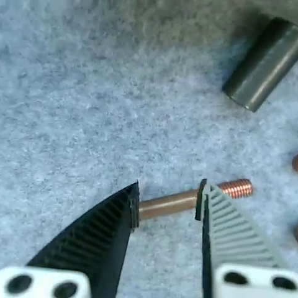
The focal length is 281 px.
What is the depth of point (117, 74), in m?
0.119
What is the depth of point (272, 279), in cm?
7.4
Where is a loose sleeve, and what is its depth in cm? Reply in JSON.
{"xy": [267, 63], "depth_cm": 10.7}
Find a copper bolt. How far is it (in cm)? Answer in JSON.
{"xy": [168, 203], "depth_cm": 14.5}
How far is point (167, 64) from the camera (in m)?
0.116
